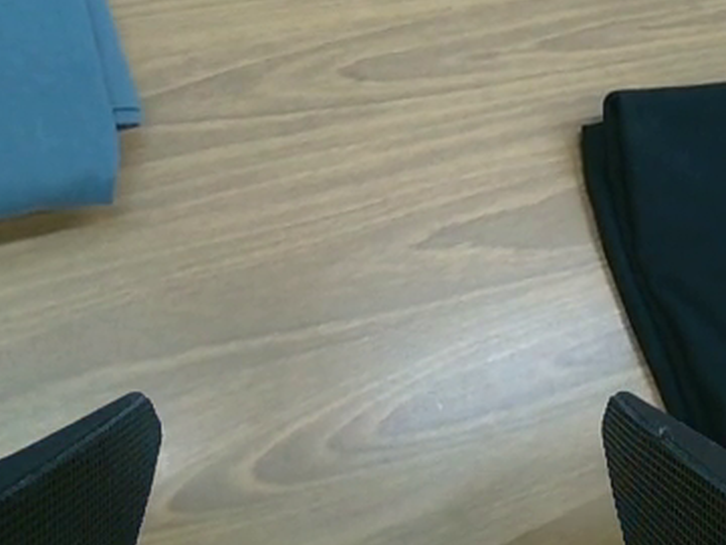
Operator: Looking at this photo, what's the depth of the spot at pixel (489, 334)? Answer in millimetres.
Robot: roughly 378 mm
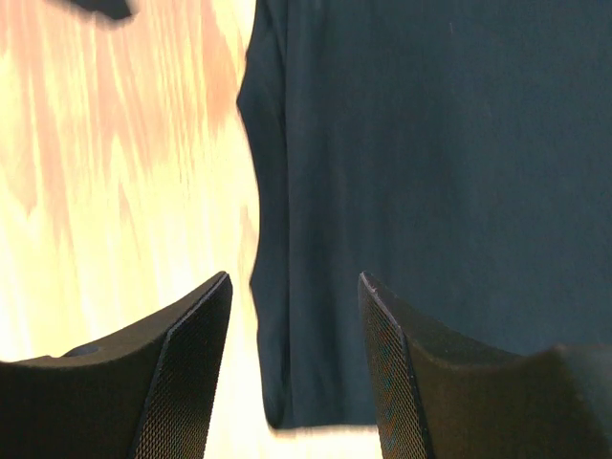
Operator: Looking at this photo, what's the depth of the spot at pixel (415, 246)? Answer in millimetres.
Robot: roughly 223 mm
